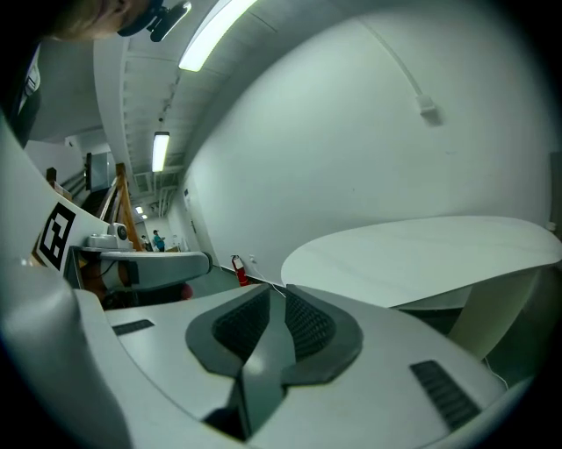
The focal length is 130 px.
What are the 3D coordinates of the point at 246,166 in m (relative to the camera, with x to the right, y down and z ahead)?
(-0.325, -0.523, 1.162)

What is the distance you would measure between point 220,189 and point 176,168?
1684mm

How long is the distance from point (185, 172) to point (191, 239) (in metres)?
1.949

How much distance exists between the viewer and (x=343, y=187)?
0.723 meters

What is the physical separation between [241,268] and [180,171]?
2511mm

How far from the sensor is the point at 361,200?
683mm

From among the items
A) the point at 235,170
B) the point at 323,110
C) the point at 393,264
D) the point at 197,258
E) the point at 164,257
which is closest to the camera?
the point at 164,257

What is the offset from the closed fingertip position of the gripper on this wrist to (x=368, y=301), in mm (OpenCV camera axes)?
(202, 125, 134)

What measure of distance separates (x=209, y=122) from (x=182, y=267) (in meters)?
2.017

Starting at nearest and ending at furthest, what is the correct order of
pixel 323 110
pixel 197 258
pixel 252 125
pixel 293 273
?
pixel 197 258, pixel 293 273, pixel 323 110, pixel 252 125

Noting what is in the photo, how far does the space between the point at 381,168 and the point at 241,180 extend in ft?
3.819

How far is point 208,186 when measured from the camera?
69.26 inches

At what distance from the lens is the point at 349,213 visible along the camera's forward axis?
2.440 feet

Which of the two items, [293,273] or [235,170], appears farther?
[235,170]

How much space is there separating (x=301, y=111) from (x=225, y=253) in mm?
2076

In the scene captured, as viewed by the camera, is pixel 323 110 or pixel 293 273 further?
pixel 323 110

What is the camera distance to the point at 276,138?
88.8 centimetres

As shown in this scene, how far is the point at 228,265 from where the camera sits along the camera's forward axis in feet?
6.964

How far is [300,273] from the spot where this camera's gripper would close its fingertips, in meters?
0.364

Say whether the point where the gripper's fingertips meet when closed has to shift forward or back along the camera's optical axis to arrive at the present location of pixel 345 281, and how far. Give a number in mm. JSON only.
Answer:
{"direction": "forward", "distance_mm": 225}

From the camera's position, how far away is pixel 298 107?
0.717 m

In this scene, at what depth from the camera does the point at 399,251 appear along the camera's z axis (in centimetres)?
36.4

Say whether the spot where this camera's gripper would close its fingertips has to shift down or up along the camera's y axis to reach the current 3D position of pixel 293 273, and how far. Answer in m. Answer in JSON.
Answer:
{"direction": "down", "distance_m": 0.128}

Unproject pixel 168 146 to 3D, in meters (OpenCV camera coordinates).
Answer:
(-1.940, -1.312, 1.678)

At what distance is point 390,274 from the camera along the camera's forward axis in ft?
0.942

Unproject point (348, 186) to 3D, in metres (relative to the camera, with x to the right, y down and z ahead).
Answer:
(0.386, -0.208, 0.706)

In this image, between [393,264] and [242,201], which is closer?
[393,264]
